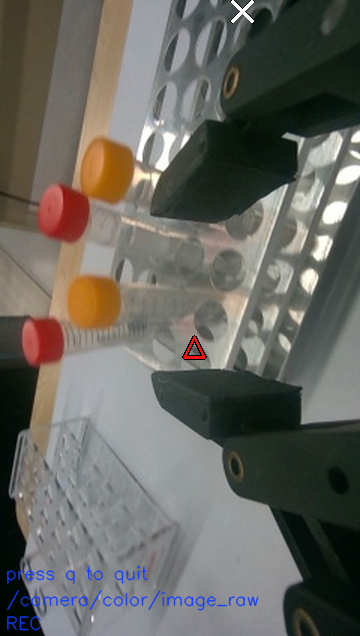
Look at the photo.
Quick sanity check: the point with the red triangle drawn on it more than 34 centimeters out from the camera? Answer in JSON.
{"result": false}
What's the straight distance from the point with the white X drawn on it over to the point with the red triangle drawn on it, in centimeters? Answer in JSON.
{"result_cm": 14.3}
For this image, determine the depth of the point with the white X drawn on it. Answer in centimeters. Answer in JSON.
{"result_cm": 13.4}
